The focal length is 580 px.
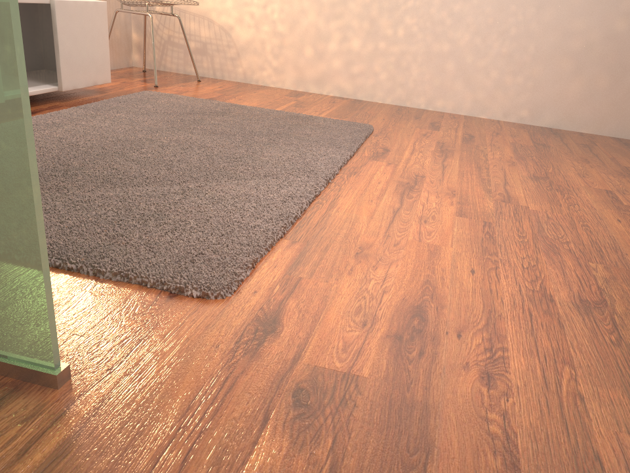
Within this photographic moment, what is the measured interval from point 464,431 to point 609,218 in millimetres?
1439

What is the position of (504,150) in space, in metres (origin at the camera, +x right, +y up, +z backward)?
(0.94, 0.42, -2.91)

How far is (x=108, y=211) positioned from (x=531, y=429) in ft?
3.77

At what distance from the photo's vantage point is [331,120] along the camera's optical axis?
3.05m

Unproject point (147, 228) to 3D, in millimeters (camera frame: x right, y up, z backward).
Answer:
(-415, 18, -1442)

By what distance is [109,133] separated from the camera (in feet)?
7.55

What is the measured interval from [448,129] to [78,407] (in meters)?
2.81

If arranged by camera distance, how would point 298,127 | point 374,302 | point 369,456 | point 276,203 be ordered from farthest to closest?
point 298,127 > point 276,203 > point 374,302 > point 369,456

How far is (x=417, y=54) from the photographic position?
3.77 meters

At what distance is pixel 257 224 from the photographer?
1.55 meters

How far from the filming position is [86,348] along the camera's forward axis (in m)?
0.98

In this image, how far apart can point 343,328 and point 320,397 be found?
0.23 meters

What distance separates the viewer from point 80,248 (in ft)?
4.29

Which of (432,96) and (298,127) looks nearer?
(298,127)

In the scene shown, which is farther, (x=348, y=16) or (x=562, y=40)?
(x=348, y=16)

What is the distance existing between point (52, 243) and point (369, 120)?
2.26m

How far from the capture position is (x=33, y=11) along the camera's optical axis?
122 inches

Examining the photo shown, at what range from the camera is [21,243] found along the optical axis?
80 centimetres

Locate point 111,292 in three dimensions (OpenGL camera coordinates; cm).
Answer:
(-41, -11, -117)

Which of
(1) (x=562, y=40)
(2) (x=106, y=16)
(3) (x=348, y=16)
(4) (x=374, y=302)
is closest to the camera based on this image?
(4) (x=374, y=302)

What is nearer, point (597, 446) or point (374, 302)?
point (597, 446)

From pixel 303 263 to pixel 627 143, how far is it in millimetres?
2845

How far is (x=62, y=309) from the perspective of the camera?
3.58 feet
